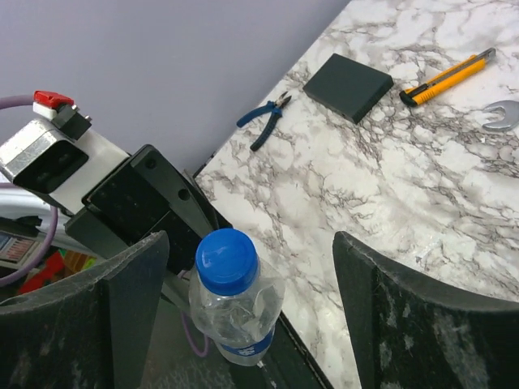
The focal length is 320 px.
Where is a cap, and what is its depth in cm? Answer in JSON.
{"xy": [228, 258], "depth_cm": 14.9}
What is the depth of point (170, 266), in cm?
26.5
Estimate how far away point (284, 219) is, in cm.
60.0
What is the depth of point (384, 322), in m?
0.088
